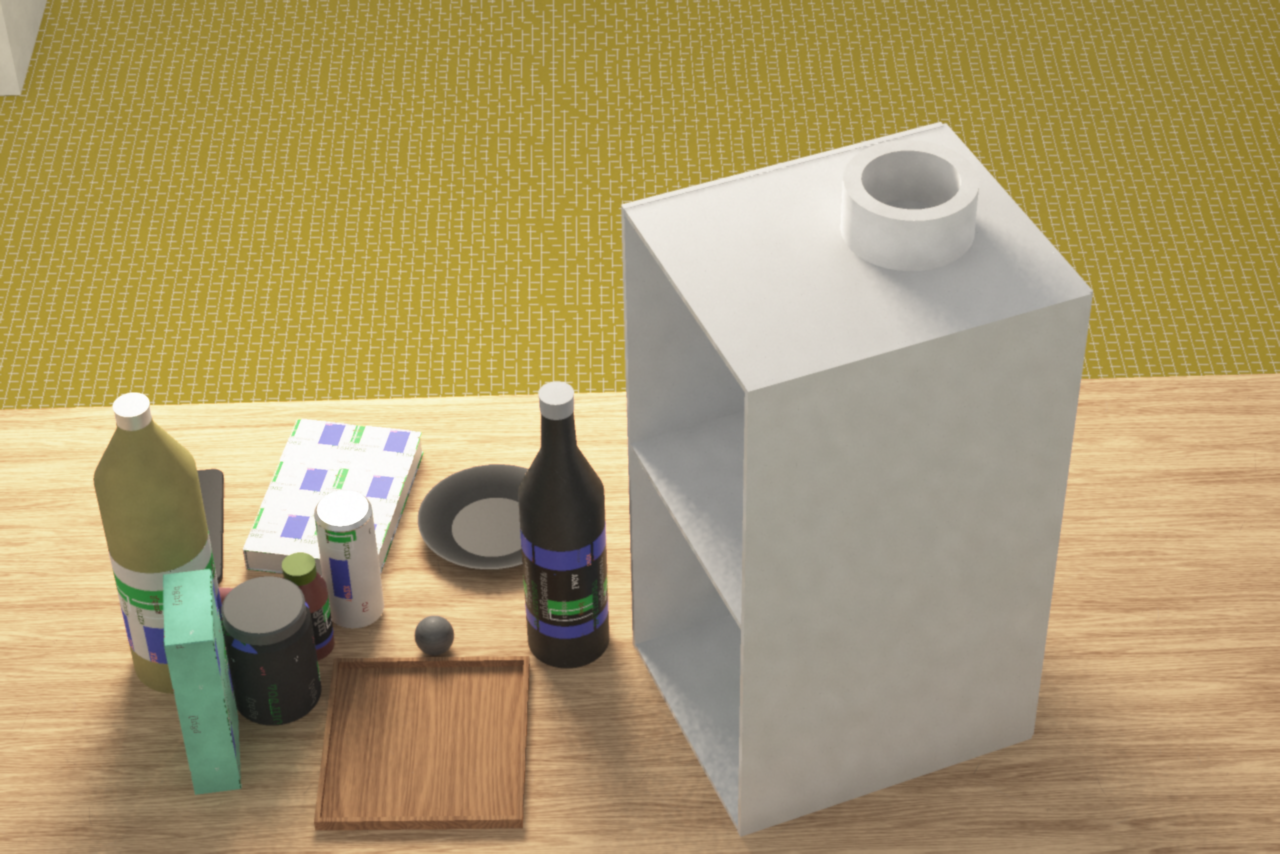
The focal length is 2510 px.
- What is the distance between the camera and the box located at (201, 681)?
- Approximately 2.09 m
- Measure the can located at (349, 558) to the box located at (201, 681), straight line.
- Approximately 0.22 m
- Depth ordering question: the surface at (761, 380) in front of the surface at (226, 453) relative to the camera?
- Yes
